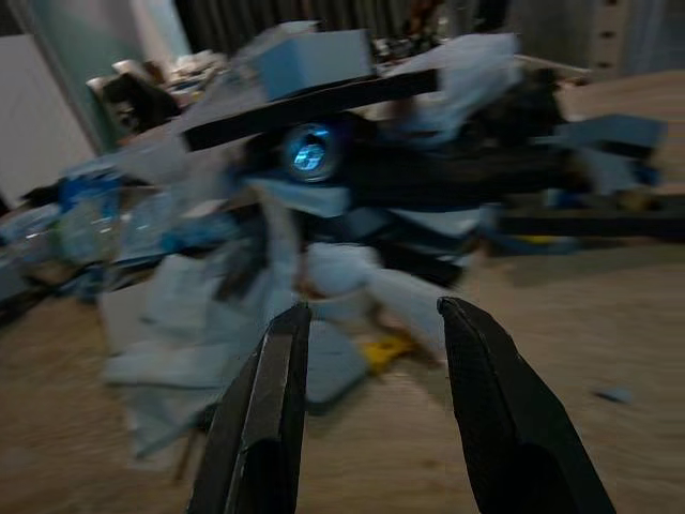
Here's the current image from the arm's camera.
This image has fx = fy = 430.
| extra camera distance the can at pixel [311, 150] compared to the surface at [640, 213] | 7.5cm |
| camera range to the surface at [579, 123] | 45.1cm |
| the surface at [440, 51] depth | 50.6cm |
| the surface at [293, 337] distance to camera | 9.3cm |
